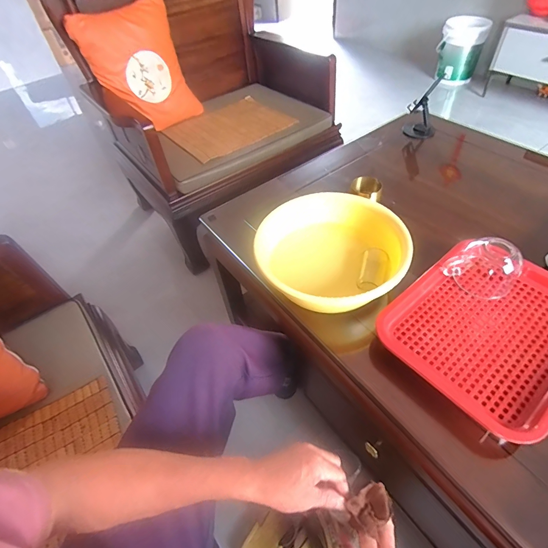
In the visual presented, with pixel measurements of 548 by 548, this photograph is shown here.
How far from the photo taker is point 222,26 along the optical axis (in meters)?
1.456

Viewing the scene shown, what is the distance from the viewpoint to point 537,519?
0.471m

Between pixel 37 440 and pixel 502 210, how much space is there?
43.27 inches

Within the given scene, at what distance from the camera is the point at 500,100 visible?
2204 mm

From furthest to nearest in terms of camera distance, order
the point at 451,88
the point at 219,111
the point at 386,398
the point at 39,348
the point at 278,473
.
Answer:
the point at 451,88 > the point at 219,111 > the point at 39,348 > the point at 386,398 > the point at 278,473

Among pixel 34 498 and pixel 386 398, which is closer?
pixel 34 498

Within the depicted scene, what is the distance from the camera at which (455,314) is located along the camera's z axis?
0.605 meters

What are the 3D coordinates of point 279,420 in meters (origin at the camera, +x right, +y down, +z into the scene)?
(0.017, 0.431, 0.999)

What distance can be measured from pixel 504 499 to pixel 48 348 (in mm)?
1001

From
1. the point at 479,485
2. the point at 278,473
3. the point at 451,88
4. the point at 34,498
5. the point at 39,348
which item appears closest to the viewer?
the point at 34,498

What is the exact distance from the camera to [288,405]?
3.301ft

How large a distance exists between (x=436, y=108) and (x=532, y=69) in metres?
0.626

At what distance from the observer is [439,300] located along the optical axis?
2.042 ft

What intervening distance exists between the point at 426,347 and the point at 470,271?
0.199 metres

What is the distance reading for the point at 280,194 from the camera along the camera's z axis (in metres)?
0.904

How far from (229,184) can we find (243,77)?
68.7 cm

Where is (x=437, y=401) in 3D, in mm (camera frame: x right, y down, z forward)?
(282, 219, 588)

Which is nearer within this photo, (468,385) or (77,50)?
(468,385)

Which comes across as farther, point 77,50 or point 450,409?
point 77,50

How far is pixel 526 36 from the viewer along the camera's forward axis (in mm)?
1801

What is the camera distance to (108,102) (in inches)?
52.86

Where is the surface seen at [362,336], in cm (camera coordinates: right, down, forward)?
(17.7, 12.7, 68.5)

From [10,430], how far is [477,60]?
2.967m
